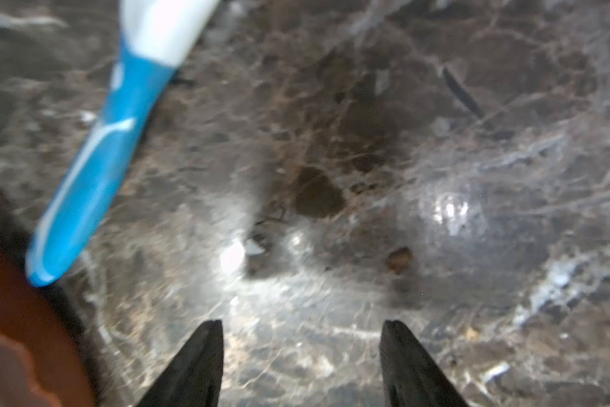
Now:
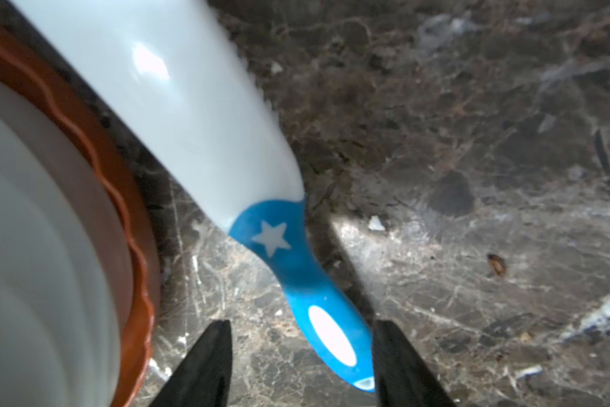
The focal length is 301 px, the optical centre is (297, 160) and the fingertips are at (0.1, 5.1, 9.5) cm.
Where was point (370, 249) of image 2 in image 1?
[260, 276]
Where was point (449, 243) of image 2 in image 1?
[338, 247]
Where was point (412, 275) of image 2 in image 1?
[315, 293]
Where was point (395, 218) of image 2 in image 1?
[270, 236]
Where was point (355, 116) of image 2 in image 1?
[181, 141]
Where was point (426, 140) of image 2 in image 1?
[262, 142]
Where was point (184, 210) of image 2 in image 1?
[73, 284]
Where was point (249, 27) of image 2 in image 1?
[48, 84]
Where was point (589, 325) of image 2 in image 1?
[542, 301]
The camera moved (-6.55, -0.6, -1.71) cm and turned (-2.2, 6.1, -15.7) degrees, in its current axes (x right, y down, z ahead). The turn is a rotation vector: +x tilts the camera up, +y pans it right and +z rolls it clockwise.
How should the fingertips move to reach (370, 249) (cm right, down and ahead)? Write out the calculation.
Same point in image 1: (260, 276)
Lens distortion: small
Without the rotation = (260, 276) rotated by (2.2, -6.1, 15.7) degrees = (199, 247)
Shift in x = 199 - 370 = -171 px
Pixels from centre = 199 - 297 = -98 px
Depth = (focal length * move right - pixels from centre * move ahead) / shift = (301 * (-6.55) - (-98) * (-1.71)) / (-171) = (-1971.55 - 167.58) / (-171) = -2139.13 / (-171) = 12.5 cm
Right of the camera ~ 3.0 cm
Down from the camera ~ 3.5 cm
From the fingertips = (right, down, depth) - fingertips = (3.0, 3.5, 12.5) - (0.1, 5.1, 9.5) = (2.9, -1.6, 3.0) cm
Is that point where the fingertips would close? no
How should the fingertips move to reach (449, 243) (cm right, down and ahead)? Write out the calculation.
Same point in image 1: (338, 247)
Lens distortion: small
Without the rotation = (338, 247) rotated by (2.2, -6.1, 15.7) degrees = (283, 238)
Shift in x = 283 - 449 = -166 px
Pixels from centre = 283 - 297 = -14 px
Depth = (focal length * move right - pixels from centre * move ahead) / shift = (301 * (-6.55) - (-14) * (-1.71)) / (-166) = (-1971.55 - 23.94) / (-166) = -1995.49 / (-166) = 12.0 cm
Right of the camera ~ 6.1 cm
Down from the camera ~ 3.1 cm
From the fingertips = (right, down, depth) - fingertips = (6.1, 3.1, 12.0) - (0.1, 5.1, 9.5) = (6.0, -2.0, 2.5) cm
Is that point where the fingertips would close? no
